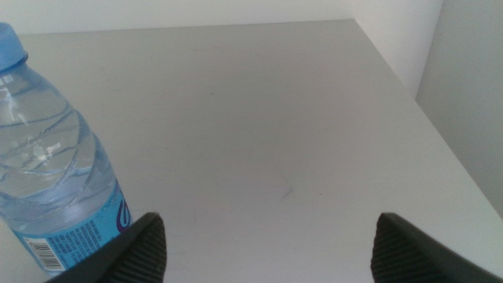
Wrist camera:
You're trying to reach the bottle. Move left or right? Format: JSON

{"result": "left"}

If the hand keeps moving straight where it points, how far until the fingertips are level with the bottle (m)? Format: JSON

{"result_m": 0.062}

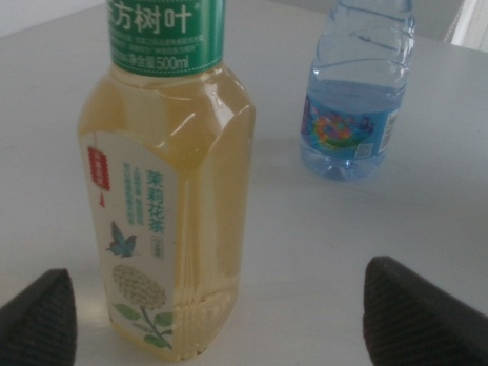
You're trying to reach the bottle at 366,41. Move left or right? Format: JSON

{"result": "right"}

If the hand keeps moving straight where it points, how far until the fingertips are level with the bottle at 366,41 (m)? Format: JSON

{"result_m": 0.212}

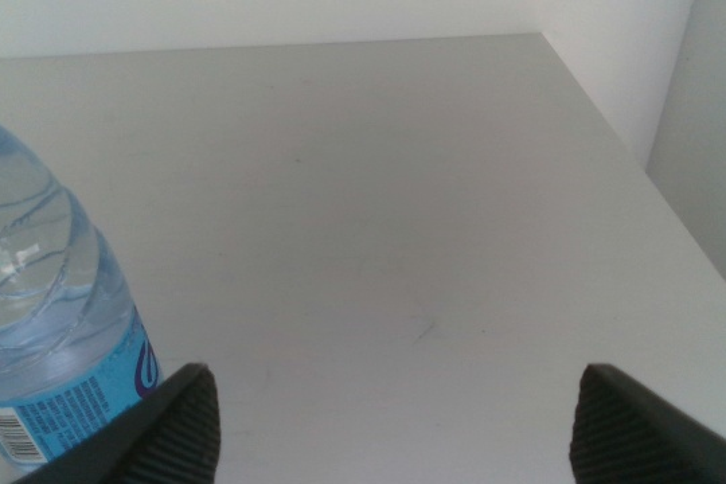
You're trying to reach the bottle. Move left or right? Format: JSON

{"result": "left"}

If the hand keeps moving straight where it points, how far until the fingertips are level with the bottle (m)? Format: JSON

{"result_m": 0.062}

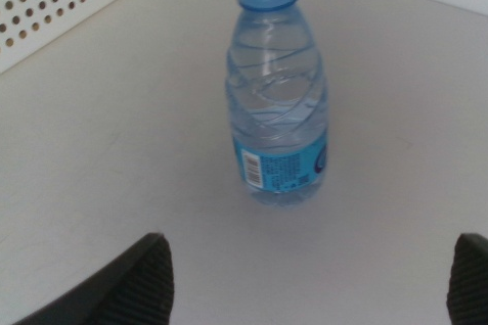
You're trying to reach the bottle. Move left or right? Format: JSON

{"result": "left"}

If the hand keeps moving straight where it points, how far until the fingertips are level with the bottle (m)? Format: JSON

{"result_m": 0.154}

